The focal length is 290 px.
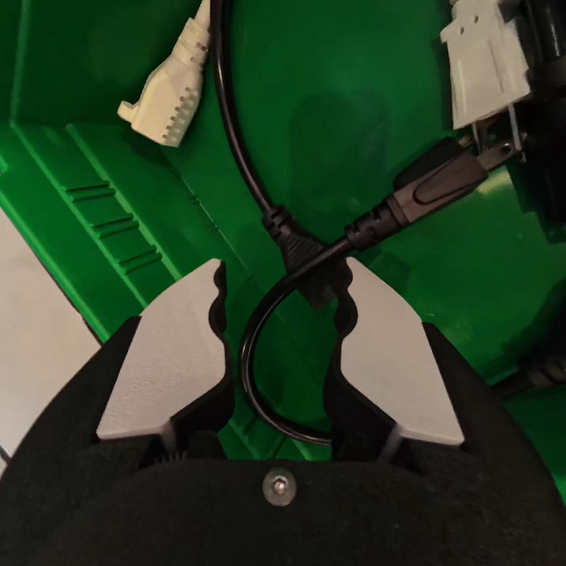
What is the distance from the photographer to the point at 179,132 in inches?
6.93

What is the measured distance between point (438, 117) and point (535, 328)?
110 millimetres

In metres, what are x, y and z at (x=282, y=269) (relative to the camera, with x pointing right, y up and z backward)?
(-0.001, 0.010, -0.201)

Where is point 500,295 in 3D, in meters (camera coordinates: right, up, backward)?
(0.106, -0.006, -0.143)

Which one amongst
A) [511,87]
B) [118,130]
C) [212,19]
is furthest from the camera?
[118,130]

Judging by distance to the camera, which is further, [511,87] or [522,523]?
[511,87]

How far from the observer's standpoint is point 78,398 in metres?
0.067

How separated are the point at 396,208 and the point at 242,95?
0.372 ft

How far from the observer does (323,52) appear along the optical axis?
0.451 ft

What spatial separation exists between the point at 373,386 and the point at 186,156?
0.634 ft

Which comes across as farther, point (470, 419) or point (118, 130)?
point (118, 130)

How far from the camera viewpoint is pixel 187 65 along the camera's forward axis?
0.154 m

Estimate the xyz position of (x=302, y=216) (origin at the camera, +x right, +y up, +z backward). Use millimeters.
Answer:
(12, 41, -178)

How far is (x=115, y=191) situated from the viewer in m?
0.174

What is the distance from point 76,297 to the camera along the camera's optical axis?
0.470 ft

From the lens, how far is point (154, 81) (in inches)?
6.06

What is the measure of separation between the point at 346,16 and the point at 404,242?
106mm

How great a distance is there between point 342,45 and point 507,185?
0.096m

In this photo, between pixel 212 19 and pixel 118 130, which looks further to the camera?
pixel 118 130

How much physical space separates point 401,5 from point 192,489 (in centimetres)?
17.3

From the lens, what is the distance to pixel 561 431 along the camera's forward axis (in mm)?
129

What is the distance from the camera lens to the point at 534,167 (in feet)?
0.357

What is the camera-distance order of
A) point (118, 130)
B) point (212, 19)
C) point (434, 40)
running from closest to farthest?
point (434, 40), point (212, 19), point (118, 130)
